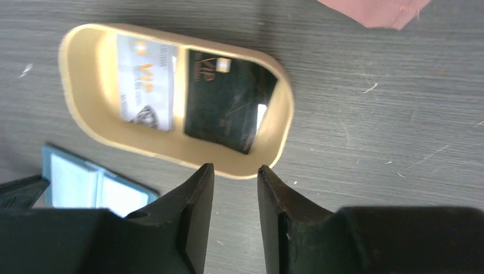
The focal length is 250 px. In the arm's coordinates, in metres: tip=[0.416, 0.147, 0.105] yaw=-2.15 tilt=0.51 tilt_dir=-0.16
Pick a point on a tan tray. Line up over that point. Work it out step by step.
Tan tray: at (88, 54)
Spot straight below the gripper: (255, 123)
Gap right in the picture ≈ -0.152 m
Gap up in the picture ≈ 0.059 m
Picture right, in the arm's axes = (cos(yaw), sin(yaw)) = (cos(-2.15), sin(-2.15)) = (-0.547, -0.837)
Picture up, in the arm's axes = (-sin(yaw), cos(yaw)) = (0.837, -0.547)
Move = gap right × picture right + gap up × picture up = -0.152 × (-0.547, -0.837) + 0.059 × (0.837, -0.547) = (0.133, 0.095) m
Goal = tip + move = (0.416, 0.147) + (0.133, 0.095) = (0.549, 0.242) m
Length of the move = √(0.133² + 0.095²) = 0.163 m
Lined up to begin with (within 0.02 m)? 0.163 ≥ 0.02, so no
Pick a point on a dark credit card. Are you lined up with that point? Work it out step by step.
Dark credit card: at (230, 84)
Spot straight below the gripper: (255, 123)
Gap right in the picture ≈ -0.023 m
Gap up in the picture ≈ 0.035 m
Picture right, in the arm's axes = (cos(yaw), sin(yaw)) = (cos(-2.15), sin(-2.15)) = (-0.547, -0.837)
Picture up, in the arm's axes = (-sin(yaw), cos(yaw)) = (0.837, -0.547)
Move = gap right × picture right + gap up × picture up = -0.023 × (-0.547, -0.837) + 0.035 × (0.837, -0.547) = (0.042, 0.000) m
Goal = tip + move = (0.416, 0.147) + (0.042, 0.000) = (0.458, 0.147) m
Length of the move = √(0.042² + 0.000²) = 0.042 m
Lined up (within 0.02 m)? 0.042 ≥ 0.02, so no
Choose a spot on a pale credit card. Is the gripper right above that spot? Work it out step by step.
Pale credit card: at (146, 56)
Spot straight below the gripper: (255, 123)
Gap right in the picture ≈ -0.101 m
Gap up in the picture ≈ 0.057 m
Picture right, in the arm's axes = (cos(yaw), sin(yaw)) = (cos(-2.15), sin(-2.15)) = (-0.547, -0.837)
Picture up, in the arm's axes = (-sin(yaw), cos(yaw)) = (0.837, -0.547)
Move = gap right × picture right + gap up × picture up = -0.101 × (-0.547, -0.837) + 0.057 × (0.837, -0.547) = (0.103, 0.053) m
Goal = tip + move = (0.416, 0.147) + (0.103, 0.053) = (0.519, 0.200) m
Length of the move = √(0.103² + 0.053²) = 0.116 m
Lined up (within 0.02 m)? 0.116 ≥ 0.02, so no
